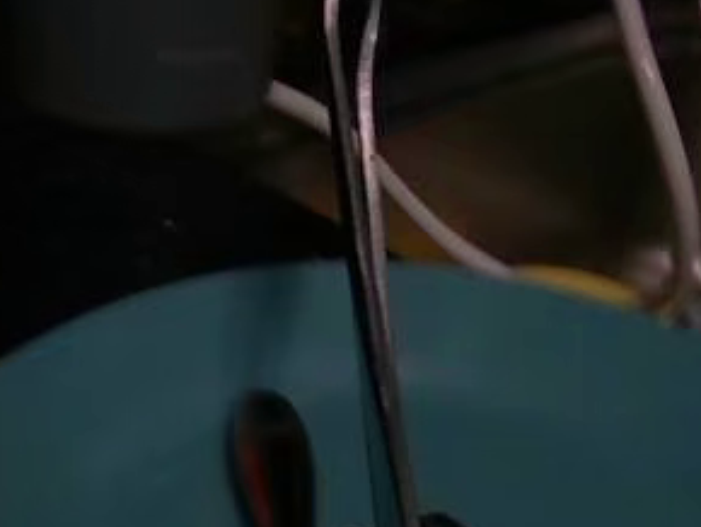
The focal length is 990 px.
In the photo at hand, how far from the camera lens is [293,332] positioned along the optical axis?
24.1 cm

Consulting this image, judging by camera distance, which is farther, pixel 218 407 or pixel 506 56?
pixel 506 56

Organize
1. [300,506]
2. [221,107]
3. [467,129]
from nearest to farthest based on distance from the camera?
1. [300,506]
2. [221,107]
3. [467,129]

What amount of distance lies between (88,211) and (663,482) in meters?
0.20

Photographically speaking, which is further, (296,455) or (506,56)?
(506,56)

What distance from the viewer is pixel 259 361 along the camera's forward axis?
23.4 cm

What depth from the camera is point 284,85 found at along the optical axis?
1.458 feet

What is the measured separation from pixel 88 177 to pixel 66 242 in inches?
1.94

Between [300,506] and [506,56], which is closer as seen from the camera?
[300,506]

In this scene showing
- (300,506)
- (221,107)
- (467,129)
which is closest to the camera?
(300,506)

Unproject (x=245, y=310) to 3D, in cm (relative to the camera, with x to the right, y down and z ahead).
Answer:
(-2.6, 1.2, 24.2)

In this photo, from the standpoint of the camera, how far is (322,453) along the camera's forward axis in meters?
0.21

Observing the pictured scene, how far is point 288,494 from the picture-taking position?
19.7cm

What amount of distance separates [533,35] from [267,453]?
442 millimetres

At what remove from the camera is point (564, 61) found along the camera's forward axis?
604 mm

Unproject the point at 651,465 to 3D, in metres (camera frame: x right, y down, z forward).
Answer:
(0.066, 0.044, 0.213)

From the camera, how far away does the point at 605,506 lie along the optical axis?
204mm

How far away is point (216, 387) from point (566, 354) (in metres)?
0.09

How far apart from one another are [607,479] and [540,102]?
41.1 centimetres

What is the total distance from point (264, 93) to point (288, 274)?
18.7 centimetres

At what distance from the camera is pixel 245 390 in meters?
0.23

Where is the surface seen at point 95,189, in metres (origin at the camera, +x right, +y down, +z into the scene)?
(-0.088, -0.025, 0.341)

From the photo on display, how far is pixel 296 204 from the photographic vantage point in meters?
0.35
